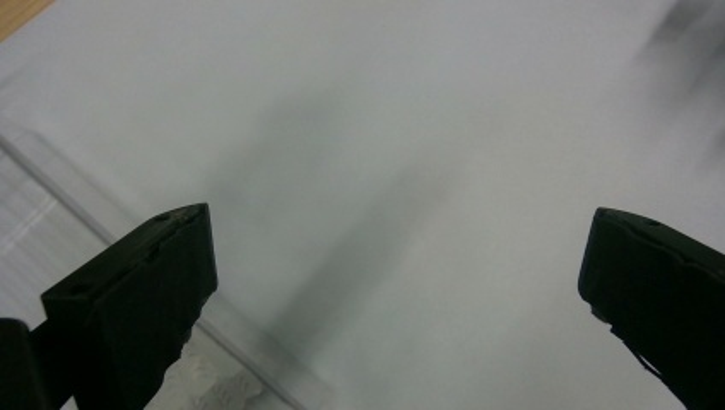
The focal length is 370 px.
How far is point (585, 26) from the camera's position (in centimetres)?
27.9

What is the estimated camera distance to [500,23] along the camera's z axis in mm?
275

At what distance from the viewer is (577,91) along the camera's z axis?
26.5 centimetres

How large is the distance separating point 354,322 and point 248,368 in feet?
0.21

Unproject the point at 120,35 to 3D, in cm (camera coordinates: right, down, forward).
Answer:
(-16.6, -11.7, 25.2)

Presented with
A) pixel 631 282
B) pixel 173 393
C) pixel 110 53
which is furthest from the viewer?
pixel 110 53

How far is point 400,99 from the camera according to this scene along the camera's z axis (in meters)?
0.25

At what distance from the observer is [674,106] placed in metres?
0.27

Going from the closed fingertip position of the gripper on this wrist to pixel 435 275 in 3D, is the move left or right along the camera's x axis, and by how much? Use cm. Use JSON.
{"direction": "right", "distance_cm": 3.5}

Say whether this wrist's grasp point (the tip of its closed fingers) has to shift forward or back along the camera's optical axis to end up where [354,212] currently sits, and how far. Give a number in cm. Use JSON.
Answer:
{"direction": "forward", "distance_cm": 12.0}

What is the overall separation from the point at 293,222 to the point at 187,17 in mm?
166

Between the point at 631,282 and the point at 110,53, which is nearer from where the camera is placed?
the point at 631,282

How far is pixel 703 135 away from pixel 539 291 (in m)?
0.17

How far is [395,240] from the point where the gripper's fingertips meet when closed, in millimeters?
119

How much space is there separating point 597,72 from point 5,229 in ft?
1.31

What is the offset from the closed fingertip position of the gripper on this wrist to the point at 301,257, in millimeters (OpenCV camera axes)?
(-46, 24, 111)

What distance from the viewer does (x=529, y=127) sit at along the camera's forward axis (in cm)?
25.5

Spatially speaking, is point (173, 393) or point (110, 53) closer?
point (173, 393)

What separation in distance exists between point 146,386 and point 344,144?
7.65 inches

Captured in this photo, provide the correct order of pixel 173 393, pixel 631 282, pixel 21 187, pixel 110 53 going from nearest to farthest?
pixel 631 282 → pixel 173 393 → pixel 21 187 → pixel 110 53

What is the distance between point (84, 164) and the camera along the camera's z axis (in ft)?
0.75

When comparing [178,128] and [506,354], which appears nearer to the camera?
[506,354]

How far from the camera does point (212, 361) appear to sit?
0.21 metres

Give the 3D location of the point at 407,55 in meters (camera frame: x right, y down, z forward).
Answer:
(0.032, -0.107, 0.263)

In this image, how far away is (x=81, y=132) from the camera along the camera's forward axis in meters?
0.23

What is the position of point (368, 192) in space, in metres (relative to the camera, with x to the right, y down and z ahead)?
(0.004, -0.008, 0.237)

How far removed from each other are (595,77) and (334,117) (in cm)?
19.3
